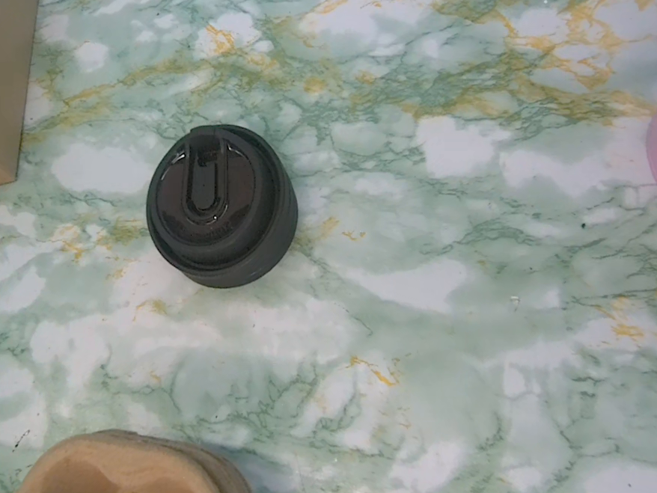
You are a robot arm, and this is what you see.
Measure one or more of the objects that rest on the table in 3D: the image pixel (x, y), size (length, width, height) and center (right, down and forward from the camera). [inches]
1. black plastic lid: [221, 205]; [3.2, 3.1, 1.8]; [-2.4, -0.7, 11.6] in

